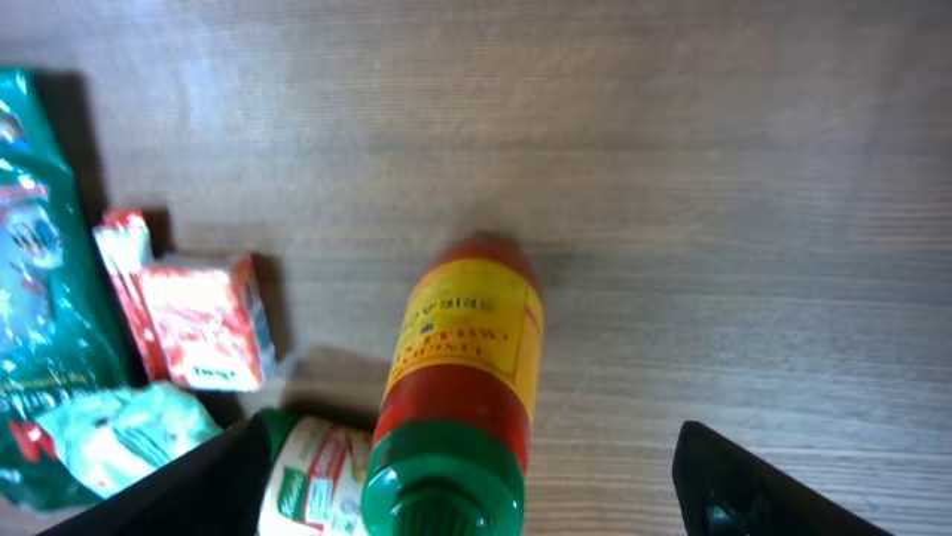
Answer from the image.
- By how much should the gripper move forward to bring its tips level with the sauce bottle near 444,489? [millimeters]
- 9 millimeters
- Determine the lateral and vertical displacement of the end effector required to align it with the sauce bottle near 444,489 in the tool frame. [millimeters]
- left by 6 millimeters / down by 23 millimeters
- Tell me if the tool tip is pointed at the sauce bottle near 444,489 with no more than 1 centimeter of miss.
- nope
